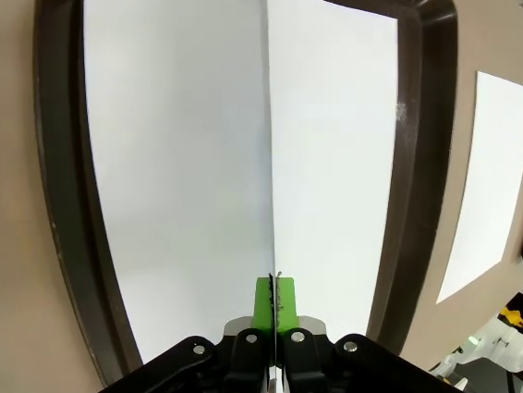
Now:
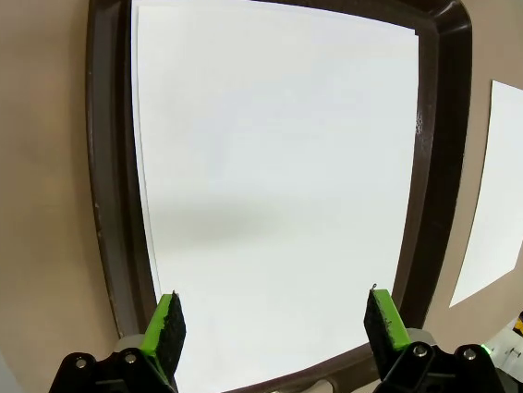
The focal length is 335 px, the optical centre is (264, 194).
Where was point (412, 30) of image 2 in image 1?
[394, 20]
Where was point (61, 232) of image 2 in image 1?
[22, 252]
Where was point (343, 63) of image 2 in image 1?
[319, 56]
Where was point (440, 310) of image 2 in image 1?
[427, 307]
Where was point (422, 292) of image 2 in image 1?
[408, 293]
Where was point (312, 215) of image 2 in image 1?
[289, 222]
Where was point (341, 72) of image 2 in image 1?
[317, 66]
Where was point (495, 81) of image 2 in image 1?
[480, 72]
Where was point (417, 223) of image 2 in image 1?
[401, 223]
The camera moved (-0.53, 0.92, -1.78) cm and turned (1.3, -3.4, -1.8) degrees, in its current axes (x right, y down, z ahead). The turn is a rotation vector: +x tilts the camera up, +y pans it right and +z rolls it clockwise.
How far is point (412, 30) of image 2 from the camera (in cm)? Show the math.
Same point in image 1: (394, 20)
Lens distortion: too large to triangulate
Depth ≈ 22.9 cm
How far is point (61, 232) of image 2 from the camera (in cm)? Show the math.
Same point in image 1: (22, 252)
Lens distortion: too large to triangulate
Depth ≈ 17.7 cm
